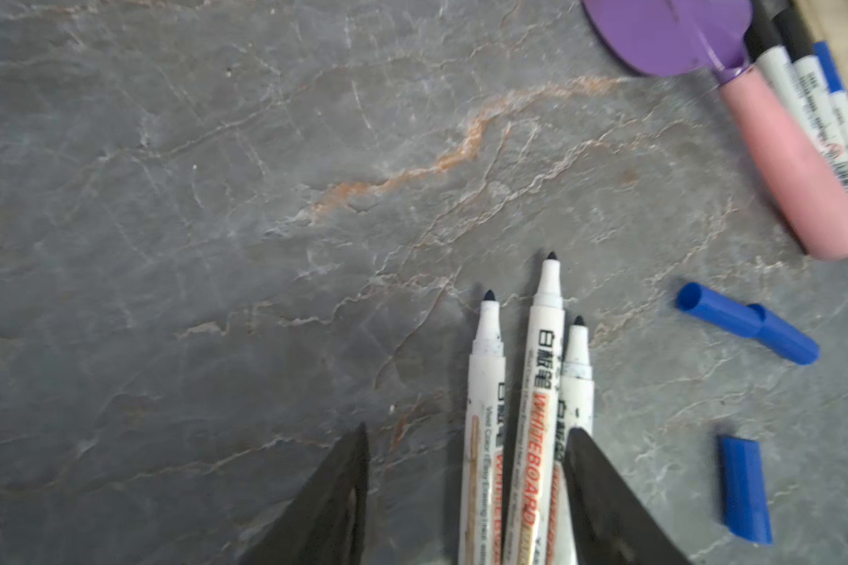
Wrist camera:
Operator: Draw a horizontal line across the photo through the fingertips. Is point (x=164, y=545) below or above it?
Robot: below
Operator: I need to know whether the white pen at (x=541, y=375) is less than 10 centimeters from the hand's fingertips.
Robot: yes
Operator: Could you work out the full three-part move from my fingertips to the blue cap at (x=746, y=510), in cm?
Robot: right: 12 centimeters; down: 6 centimeters; forward: 2 centimeters
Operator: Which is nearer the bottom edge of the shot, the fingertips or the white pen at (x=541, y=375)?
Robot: the fingertips
